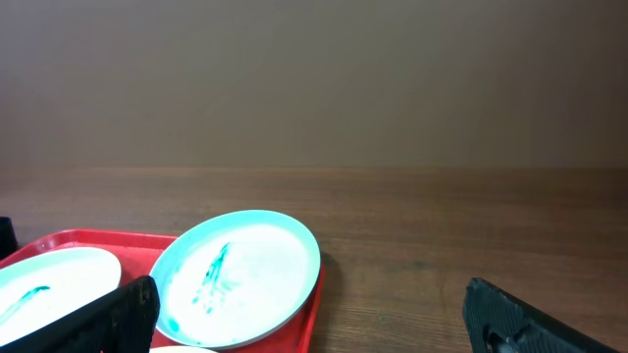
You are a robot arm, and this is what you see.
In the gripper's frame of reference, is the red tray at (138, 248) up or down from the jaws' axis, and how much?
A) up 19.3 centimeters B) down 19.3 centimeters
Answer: B)
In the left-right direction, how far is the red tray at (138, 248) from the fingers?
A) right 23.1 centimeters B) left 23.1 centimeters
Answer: B)
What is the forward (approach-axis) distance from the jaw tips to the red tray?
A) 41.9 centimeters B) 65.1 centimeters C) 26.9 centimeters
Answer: C)
